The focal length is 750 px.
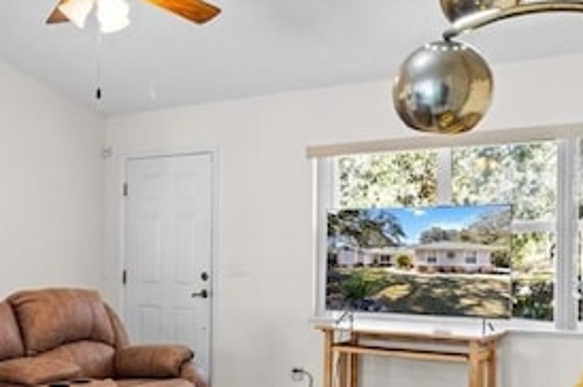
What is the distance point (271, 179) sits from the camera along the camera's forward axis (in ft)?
18.7

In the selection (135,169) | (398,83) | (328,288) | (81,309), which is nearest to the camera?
(398,83)

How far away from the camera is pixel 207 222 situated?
5973 mm

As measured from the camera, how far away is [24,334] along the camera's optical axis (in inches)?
161

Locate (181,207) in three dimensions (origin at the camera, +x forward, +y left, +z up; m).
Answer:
(6.10, 0.90, -0.12)

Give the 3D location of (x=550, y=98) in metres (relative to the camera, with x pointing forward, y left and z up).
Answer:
(4.78, -1.54, 0.55)

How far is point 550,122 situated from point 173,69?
8.38 feet

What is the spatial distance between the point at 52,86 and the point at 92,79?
1.45 feet

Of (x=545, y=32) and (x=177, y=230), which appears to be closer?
(x=545, y=32)

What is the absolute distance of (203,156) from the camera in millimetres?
6042

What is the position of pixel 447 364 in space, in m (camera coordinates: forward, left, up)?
(4.90, -1.00, -1.12)

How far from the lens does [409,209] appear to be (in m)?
5.15

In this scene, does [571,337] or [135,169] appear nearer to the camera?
[571,337]

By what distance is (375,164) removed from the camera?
5.38 meters

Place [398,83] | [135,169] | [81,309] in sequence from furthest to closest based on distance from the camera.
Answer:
1. [135,169]
2. [81,309]
3. [398,83]

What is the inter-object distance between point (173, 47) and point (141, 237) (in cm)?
183

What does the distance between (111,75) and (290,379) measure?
265cm

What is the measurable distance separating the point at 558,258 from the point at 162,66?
2.96m

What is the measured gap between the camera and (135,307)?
6.33 m

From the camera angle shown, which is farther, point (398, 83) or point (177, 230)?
point (177, 230)

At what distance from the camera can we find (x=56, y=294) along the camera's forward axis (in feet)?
14.4

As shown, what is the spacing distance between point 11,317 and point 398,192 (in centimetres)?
270

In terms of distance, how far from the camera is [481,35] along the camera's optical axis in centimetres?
456
